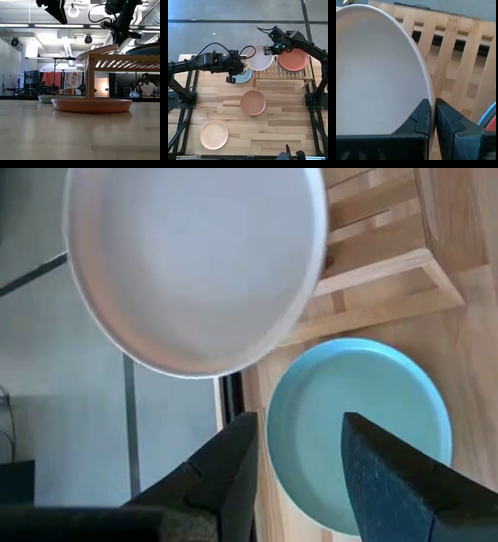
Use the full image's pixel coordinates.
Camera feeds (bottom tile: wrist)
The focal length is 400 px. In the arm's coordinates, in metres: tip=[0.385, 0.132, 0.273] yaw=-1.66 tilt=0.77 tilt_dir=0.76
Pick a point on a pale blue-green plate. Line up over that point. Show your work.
Pale blue-green plate: pixel (318, 430)
Spot straight below the gripper: (478, 418)
Error right in the picture: about -0.153 m
Error up in the picture: about -0.012 m
Picture right, in the arm's axes = (cos(yaw), sin(yaw)) = (cos(-1.66), sin(-1.66)) = (-0.089, -0.996)
Picture up, in the arm's axes = (-sin(yaw), cos(yaw)) = (0.996, -0.089)
Move = error right * picture right + error up * picture up = -0.153 * (-0.089, -0.996) + (-0.012) * (0.996, -0.089) = (0.002, 0.153) m
Target = tip + move = (0.385, 0.132) + (0.002, 0.153) = (0.387, 0.285) m
Distance to move = sqrt(0.002^2 + 0.153^2) = 0.153 m
Lined up to begin with (within 0.02 m)? 0.153 >= 0.02, so no
